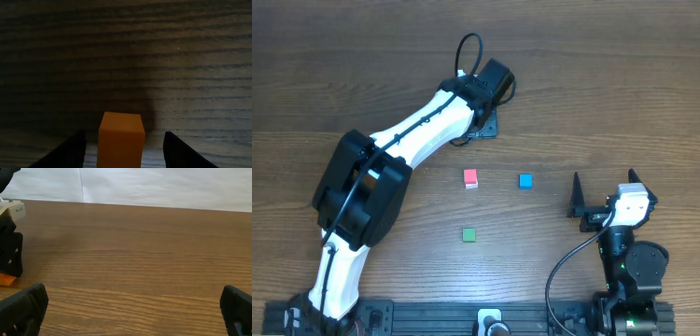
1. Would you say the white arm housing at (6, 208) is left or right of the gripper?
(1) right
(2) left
(2) left
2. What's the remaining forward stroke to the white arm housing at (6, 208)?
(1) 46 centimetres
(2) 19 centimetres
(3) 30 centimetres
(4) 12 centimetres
(2) 19 centimetres
